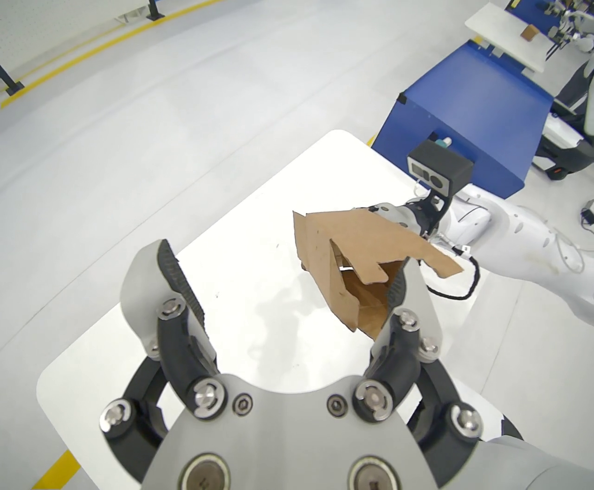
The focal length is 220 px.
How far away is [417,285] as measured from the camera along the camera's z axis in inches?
4.10

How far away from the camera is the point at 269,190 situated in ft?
1.933

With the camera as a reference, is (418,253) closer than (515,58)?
Yes

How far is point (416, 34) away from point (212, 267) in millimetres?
3600

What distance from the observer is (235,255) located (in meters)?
0.517

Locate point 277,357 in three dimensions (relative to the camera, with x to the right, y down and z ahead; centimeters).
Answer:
(-2.2, 21.8, 44.7)

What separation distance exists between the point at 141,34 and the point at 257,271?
9.539 feet

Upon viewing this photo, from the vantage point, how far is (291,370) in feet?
1.447

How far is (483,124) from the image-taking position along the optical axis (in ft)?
1.958

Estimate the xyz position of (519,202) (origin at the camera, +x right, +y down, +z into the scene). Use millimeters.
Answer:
(1812, -374, 1618)

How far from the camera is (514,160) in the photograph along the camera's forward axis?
0.554 metres

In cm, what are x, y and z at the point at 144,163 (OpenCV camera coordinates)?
(-94.9, -57.3, 142.2)

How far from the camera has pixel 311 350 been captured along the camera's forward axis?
1.502ft

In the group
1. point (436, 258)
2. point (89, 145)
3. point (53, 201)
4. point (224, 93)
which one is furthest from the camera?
point (224, 93)

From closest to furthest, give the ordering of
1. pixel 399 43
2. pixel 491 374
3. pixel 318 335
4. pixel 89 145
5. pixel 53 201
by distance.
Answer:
1. pixel 318 335
2. pixel 491 374
3. pixel 53 201
4. pixel 89 145
5. pixel 399 43

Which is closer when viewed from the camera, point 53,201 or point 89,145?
point 53,201

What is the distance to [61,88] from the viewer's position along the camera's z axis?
1.628 m

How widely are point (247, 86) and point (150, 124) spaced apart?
813 mm

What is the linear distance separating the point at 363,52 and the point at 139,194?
7.994 ft

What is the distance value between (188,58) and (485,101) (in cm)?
226.0

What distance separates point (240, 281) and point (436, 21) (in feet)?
14.024

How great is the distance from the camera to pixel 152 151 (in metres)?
1.459

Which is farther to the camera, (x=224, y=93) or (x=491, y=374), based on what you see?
(x=224, y=93)
